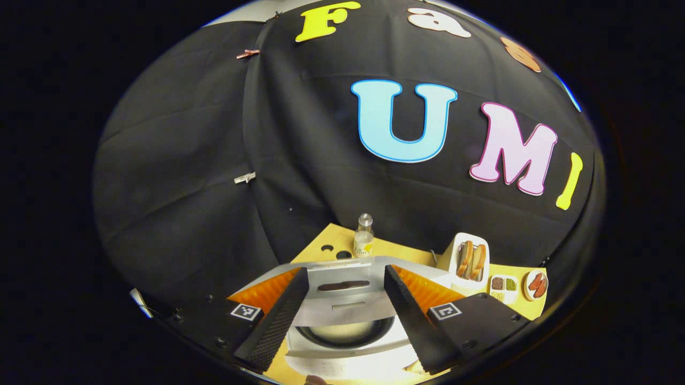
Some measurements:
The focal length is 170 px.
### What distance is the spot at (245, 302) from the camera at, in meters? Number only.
0.078

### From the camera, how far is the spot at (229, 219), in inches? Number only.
26.5

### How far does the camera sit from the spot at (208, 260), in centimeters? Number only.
57.9

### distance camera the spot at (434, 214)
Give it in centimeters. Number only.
53.0

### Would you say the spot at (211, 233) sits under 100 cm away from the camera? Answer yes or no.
Yes

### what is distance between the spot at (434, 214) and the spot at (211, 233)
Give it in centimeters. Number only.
92.9

